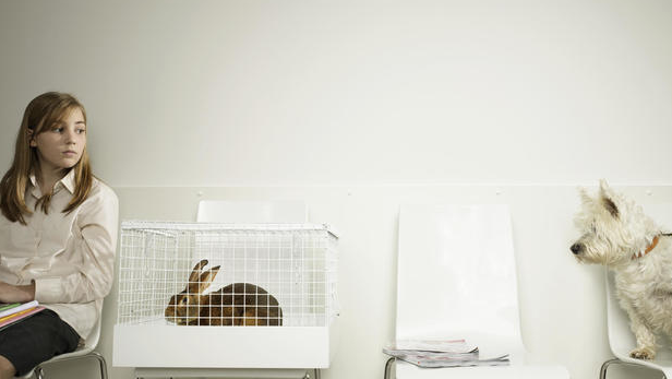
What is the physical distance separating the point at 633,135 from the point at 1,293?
245cm

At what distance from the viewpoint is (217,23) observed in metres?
2.29

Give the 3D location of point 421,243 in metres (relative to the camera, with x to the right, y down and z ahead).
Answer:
(0.33, 0.21, 2.02)

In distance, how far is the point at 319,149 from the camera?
7.25 ft

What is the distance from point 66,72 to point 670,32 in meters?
2.61

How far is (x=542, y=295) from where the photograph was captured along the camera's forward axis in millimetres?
2056

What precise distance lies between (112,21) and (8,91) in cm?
57

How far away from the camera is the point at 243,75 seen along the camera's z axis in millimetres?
2262

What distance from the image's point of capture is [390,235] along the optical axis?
2.13 metres

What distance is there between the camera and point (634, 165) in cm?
213

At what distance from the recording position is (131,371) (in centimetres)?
212

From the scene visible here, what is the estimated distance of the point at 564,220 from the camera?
2.09 meters

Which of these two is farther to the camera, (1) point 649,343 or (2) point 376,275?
(2) point 376,275

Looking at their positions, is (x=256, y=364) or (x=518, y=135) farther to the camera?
(x=518, y=135)

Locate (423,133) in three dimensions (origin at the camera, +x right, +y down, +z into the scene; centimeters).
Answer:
(37, -23, 219)

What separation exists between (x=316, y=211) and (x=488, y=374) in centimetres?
97

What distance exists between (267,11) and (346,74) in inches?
17.5

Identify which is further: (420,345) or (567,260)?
(567,260)

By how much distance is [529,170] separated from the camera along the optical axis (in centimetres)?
215

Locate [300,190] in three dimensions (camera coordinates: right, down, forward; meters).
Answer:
(-0.15, 0.00, 2.18)

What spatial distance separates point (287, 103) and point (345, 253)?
0.69m
